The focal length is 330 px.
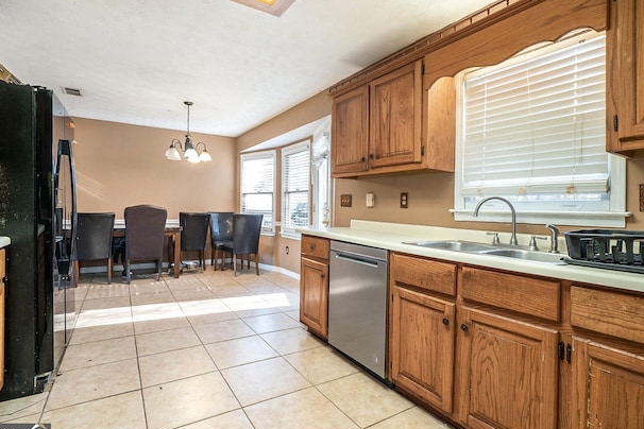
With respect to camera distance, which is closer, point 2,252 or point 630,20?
point 630,20

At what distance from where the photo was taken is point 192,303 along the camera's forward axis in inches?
143

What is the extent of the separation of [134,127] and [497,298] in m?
5.82

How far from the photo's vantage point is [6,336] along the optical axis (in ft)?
5.70

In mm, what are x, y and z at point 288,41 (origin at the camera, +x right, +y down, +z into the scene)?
(-261, -1348, 2633)

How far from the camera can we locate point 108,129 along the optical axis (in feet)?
17.3

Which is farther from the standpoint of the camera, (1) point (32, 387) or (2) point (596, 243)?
(1) point (32, 387)

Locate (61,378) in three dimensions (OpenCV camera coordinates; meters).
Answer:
(-1.57, 0.99, 2.00)

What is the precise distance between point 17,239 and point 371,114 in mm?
2334

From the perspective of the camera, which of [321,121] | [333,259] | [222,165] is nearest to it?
[333,259]

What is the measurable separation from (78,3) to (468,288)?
289 centimetres

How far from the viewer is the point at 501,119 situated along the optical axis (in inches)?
83.1

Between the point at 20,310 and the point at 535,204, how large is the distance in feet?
9.49

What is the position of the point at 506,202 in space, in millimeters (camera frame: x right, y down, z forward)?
(1024, -67, 1852)

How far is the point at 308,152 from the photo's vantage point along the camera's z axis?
4.70 meters

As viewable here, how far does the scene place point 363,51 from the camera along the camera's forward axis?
9.07 feet

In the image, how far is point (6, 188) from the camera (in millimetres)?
1737

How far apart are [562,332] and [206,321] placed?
2.73 m

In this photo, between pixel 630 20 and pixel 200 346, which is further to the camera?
pixel 200 346

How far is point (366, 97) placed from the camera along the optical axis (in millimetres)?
2638

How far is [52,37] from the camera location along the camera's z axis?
2632mm

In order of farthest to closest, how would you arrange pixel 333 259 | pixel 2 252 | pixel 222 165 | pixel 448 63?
pixel 222 165 → pixel 333 259 → pixel 448 63 → pixel 2 252

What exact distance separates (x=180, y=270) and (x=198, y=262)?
88 cm
